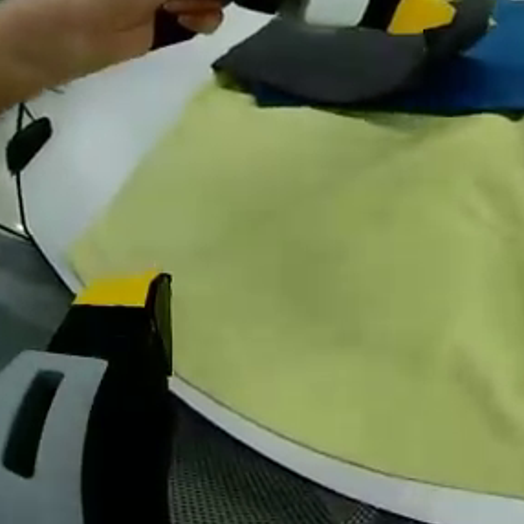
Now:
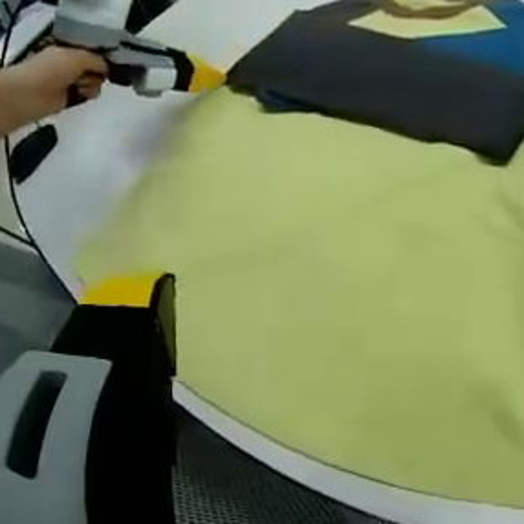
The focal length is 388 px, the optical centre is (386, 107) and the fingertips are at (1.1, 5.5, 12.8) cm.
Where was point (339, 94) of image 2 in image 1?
[328, 84]
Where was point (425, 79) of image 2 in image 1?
[411, 71]
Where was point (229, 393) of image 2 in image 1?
[222, 380]
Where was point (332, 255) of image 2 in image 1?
[319, 241]
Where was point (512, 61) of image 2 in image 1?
[497, 54]
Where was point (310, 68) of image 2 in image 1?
[301, 61]
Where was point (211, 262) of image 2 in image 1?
[204, 249]
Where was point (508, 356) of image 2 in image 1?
[489, 344]
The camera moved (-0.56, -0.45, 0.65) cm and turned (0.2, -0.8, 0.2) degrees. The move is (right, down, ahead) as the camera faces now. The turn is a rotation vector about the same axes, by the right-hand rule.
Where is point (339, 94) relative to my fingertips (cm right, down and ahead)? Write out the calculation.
Same point in image 1: (328, 84)
Lens distortion: small
Without the rotation = (328, 84) rotated by (-0.2, 0.8, -0.2) degrees = (333, 86)
Shift in y = 86 - 94 = -8 px, too small to triangulate
Estimated depth ≈ 32.0 cm
Right of the camera = (x - centre x) × depth / focal length = (339 - 386) × 32.0 / 388 = -3.9 cm
Down from the camera = (y - centre y) × depth / focal length = (94 - 107) × 32.0 / 388 = -1.1 cm
Offset = (right, down, depth) - fingertips = (-3.9, -1.1, 32.0) - (1.1, 5.5, 12.8) = (-5.0, -6.6, 19.2) cm
Is that point where the fingertips would close? no
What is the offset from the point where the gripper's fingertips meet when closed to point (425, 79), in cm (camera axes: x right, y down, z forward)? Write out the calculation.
Same point in image 1: (411, 71)
Lens distortion: small
Without the rotation = (411, 71) rotated by (-0.2, 0.8, -0.2) degrees = (416, 72)
Shift in x = 416 - 425 = -9 px, too small to triangulate
Estimated depth ≈ 31.0 cm
Right of the camera = (x - centre x) × depth / focal length = (425 - 386) × 31.0 / 388 = 3.1 cm
Down from the camera = (y - centre y) × depth / focal length = (79 - 107) × 31.0 / 388 = -2.2 cm
Offset = (right, down, depth) - fingertips = (3.1, -2.2, 31.0) - (1.1, 5.5, 12.8) = (2.0, -7.7, 18.2) cm
Is that point where the fingertips would close? no
